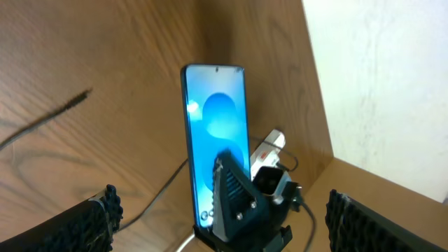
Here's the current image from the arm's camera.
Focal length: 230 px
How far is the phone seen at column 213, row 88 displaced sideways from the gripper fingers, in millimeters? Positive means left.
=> 11
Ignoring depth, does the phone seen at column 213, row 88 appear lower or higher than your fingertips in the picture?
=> higher
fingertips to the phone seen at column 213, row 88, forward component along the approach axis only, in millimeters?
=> 140
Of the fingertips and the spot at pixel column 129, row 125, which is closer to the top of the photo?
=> the spot at pixel column 129, row 125
